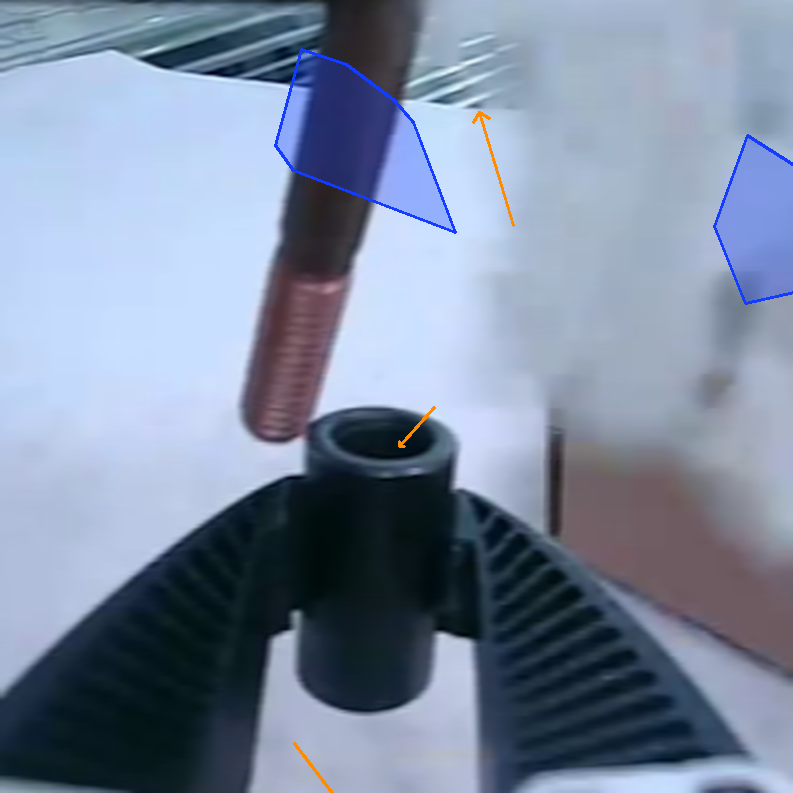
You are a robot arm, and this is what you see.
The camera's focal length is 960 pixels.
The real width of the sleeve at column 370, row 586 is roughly 20 millimetres.
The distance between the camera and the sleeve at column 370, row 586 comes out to 123 millimetres.
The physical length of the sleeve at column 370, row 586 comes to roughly 41 millimetres.
